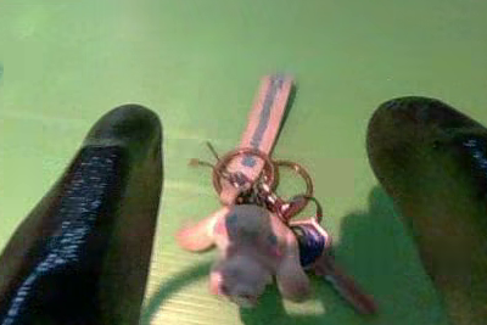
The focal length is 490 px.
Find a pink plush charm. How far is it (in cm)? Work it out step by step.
Position in the image: (255, 242)
Edge pixels: (211, 281), (295, 236)
Apparent size = √((295 - 211)² + (281 - 236)²) = 95 px
True size ≈ 3.7 cm
Depth = focal length · true size / apparent size = 490 · 3.7 / 95 = 19.1 cm
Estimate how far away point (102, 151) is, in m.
0.076
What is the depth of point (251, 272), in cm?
17.9
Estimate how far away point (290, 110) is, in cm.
23.8
